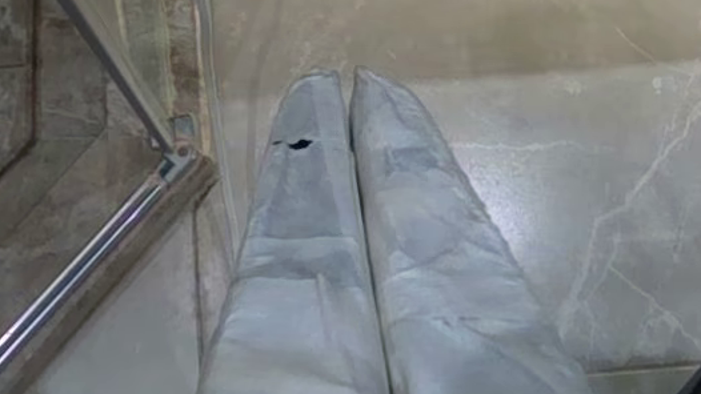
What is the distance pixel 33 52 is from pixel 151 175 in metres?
0.152

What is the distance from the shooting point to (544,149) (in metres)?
0.687

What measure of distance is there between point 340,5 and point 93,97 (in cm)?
21.2

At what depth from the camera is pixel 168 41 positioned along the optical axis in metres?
0.653

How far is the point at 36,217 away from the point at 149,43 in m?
0.156

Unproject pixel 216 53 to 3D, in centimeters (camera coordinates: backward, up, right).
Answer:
(-69.4, 11.6, -10.9)

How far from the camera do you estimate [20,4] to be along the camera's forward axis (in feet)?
2.210

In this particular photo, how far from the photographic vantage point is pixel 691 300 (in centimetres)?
66.9

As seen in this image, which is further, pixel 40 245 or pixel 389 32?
pixel 389 32

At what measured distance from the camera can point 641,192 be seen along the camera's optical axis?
0.684 metres

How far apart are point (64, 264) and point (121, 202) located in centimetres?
5.9

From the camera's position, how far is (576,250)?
0.672 m

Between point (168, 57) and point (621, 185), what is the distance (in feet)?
1.178

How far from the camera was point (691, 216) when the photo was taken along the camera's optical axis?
0.682 metres

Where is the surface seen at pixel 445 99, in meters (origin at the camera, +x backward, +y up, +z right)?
(-0.694, 0.078, 0.074)

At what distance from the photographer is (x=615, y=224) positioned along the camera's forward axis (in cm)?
67.8

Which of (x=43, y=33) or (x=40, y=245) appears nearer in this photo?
(x=40, y=245)

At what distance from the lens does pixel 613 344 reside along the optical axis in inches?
25.96

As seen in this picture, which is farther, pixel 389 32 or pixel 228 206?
pixel 389 32

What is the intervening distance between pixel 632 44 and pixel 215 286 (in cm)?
38.0

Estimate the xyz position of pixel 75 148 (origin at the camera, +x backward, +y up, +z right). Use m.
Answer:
(-0.640, 0.037, -0.208)
